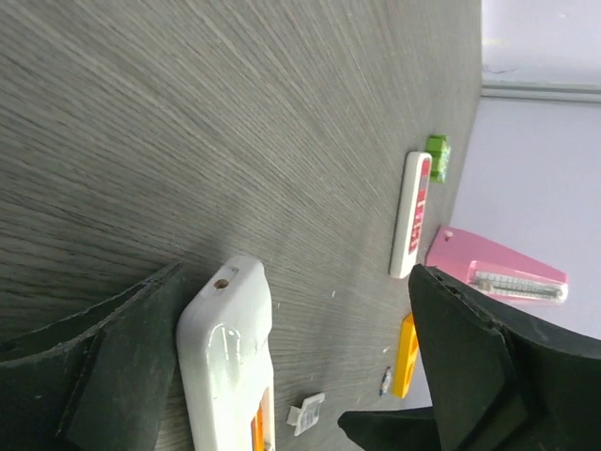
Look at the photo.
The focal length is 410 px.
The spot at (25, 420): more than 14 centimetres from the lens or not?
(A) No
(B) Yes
(A) No
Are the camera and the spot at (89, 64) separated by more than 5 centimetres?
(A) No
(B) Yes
(B) Yes
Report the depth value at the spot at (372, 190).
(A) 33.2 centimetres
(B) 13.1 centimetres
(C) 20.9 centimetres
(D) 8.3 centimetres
(A) 33.2 centimetres
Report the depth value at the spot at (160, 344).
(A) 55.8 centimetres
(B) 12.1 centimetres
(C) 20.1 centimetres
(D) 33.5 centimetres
(B) 12.1 centimetres
